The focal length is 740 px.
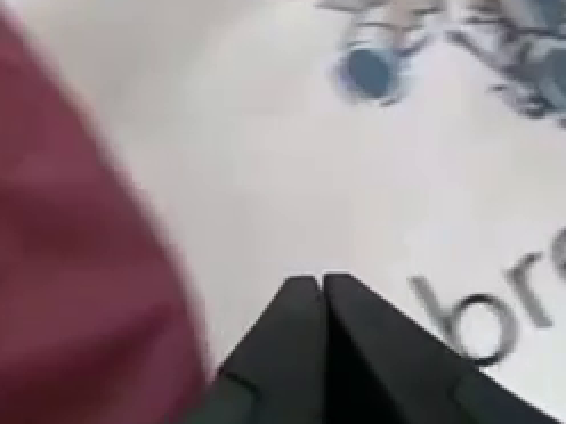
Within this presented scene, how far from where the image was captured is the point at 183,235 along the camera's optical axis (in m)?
0.18

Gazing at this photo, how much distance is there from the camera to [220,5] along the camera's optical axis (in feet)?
0.63

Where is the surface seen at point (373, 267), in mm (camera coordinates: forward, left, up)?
(195, -23, -14)

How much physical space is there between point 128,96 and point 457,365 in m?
0.12

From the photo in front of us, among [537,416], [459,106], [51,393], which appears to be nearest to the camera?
[537,416]

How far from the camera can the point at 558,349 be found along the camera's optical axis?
0.21m

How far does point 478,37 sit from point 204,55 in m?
0.08

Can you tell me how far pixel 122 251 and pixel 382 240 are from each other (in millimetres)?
68

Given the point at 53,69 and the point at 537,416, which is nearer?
the point at 537,416

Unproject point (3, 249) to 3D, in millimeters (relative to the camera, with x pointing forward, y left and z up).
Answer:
(167, 64, -9)

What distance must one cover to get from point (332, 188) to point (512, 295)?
0.06 m

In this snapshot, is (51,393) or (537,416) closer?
(537,416)

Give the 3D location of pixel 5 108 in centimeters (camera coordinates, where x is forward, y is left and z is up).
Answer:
(17.2, 6.6, 2.5)

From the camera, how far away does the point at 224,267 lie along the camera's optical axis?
0.599 feet

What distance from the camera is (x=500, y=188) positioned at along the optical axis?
21.1cm

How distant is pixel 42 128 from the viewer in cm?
17.3

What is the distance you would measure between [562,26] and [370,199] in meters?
0.09

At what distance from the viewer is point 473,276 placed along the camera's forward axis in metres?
0.20

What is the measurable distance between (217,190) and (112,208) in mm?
27

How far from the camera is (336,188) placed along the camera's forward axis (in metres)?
0.20

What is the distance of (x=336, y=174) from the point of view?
196 mm

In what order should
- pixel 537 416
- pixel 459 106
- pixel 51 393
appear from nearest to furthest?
pixel 537 416
pixel 51 393
pixel 459 106

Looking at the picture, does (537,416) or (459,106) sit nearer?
(537,416)
